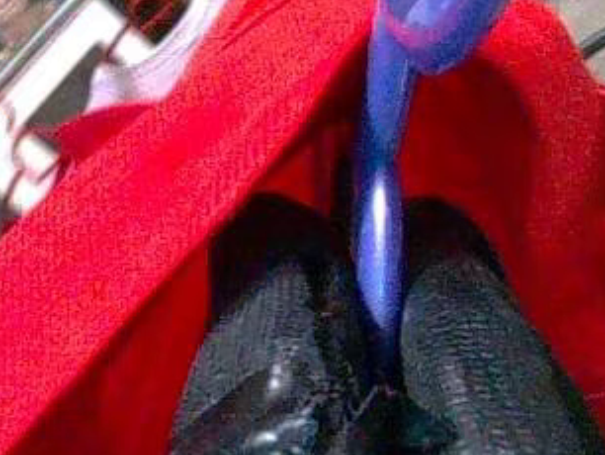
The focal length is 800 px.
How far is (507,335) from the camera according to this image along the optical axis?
67mm

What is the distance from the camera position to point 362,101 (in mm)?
83

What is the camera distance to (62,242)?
84 mm

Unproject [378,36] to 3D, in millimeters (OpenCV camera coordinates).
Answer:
(8, -19, 76)

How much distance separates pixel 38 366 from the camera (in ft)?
0.252

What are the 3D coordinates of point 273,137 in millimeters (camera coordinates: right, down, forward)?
(-3, -9, 79)

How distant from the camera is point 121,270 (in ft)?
0.264

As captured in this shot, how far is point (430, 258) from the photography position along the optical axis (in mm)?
76

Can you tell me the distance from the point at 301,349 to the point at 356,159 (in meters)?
0.025

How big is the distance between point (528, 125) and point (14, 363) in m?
0.065

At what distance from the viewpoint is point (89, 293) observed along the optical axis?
8.0 centimetres

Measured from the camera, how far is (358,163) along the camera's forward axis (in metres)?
0.080

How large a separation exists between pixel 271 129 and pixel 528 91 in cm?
3.4

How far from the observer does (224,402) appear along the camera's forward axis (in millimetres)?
62

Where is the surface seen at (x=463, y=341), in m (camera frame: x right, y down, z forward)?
(0.013, 0.009, 0.066)
